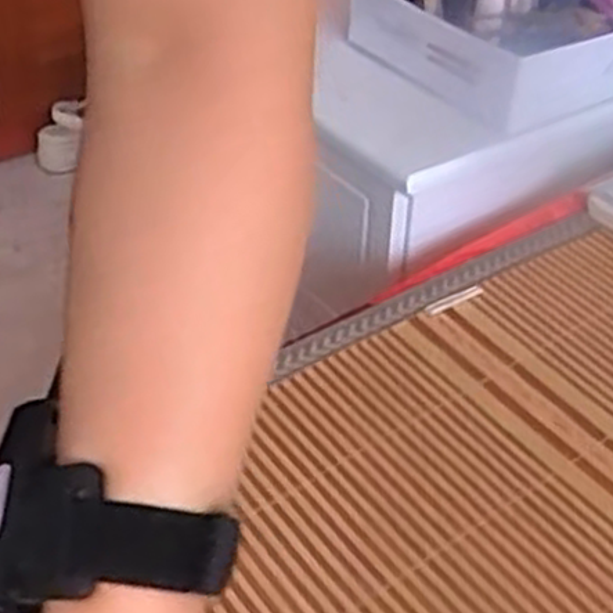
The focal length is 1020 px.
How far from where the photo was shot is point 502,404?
647 millimetres

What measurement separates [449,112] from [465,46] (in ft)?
0.184

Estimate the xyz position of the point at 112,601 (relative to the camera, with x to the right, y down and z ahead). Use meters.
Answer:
(-0.050, 0.077, 0.276)

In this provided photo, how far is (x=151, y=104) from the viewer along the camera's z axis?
279mm

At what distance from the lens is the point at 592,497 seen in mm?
589

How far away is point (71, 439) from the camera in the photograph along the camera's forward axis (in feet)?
0.973

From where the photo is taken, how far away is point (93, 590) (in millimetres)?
278

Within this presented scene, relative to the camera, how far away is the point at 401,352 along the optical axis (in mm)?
696

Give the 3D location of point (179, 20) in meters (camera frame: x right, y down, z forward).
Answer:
(-0.034, -0.077, 0.271)

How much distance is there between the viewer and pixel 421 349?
69.2 centimetres

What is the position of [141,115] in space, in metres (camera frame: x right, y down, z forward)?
(-0.045, -0.053, 0.281)

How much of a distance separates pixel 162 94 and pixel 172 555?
124 millimetres

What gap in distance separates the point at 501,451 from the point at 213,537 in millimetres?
384

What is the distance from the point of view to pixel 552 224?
86.4 cm

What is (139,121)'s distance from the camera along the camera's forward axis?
28.1cm
